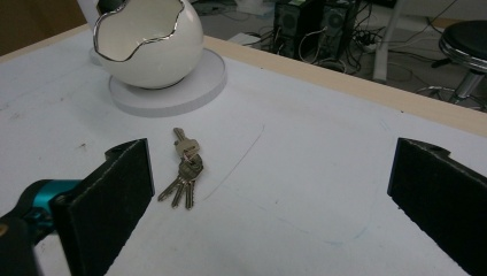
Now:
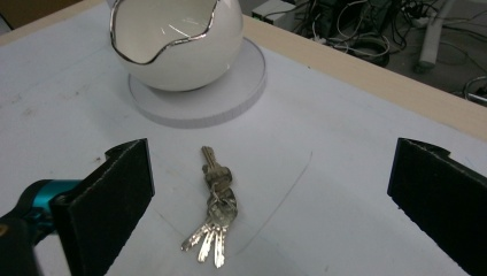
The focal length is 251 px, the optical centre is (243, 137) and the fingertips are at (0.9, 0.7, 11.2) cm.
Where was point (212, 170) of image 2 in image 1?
[182, 143]
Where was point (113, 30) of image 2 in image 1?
[96, 40]
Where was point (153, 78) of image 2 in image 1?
[130, 75]
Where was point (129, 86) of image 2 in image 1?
[109, 88]
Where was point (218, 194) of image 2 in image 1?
[188, 158]
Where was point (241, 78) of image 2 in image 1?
[205, 77]
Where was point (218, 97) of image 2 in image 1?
[185, 90]
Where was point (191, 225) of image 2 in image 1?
[165, 183]
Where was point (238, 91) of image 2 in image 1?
[202, 85]
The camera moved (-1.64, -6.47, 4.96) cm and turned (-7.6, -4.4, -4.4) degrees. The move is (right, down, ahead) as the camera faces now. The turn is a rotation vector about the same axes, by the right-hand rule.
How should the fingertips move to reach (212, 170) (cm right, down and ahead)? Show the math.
Match in image 1: (182, 143)
Lens distortion: small
With the camera's turn undone = (182, 143) rotated by (7.6, 4.4, 4.4) degrees = (203, 106)
Parallax in y = 106 - 170 = -64 px
Pixels from centre = 106 - 137 = -31 px
Depth = (focal length · move down - pixels from centre · move ahead) / parallax = (251 · (-6.47) - (-31) · 4.96) / (-64) = (-1623.97 - (-153.76)) / (-64) = -1470.21 / (-64) = 23.0 cm
Right of the camera = (x - centre x) · depth / focal length = (212 - 243) · 23.0 / 251 = -2.8 cm
Down from the camera = (y - centre y) · depth / focal length = (170 - 137) · 23.0 / 251 = 3.0 cm
Offset = (right, down, depth) - fingertips = (-2.8, 3.0, 23.0) - (0.9, 0.7, 11.2) = (-3.7, 2.3, 11.8) cm
If I closed now, would that point be between the fingertips? no
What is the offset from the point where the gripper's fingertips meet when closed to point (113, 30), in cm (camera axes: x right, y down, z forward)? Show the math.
Match in image 1: (96, 40)
Lens distortion: small
With the camera's turn undone = (96, 40) rotated by (7.6, 4.4, 4.4) degrees = (122, -6)
Parallax in y = -6 - 30 = -36 px
Pixels from centre = -6 - 137 = -143 px
Depth = (focal length · move down - pixels from centre · move ahead) / parallax = (251 · (-6.47) - (-143) · 4.96) / (-36) = (-1623.97 - (-709.28)) / (-36) = -914.69 / (-36) = 25.4 cm
Right of the camera ≈ -13.4 cm
Down from the camera ≈ -10.9 cm
Offset = (right, down, depth) - fingertips = (-13.4, -10.9, 25.4) - (0.9, 0.7, 11.2) = (-14.3, -11.6, 14.2) cm
If I closed now, would that point be between the fingertips? no
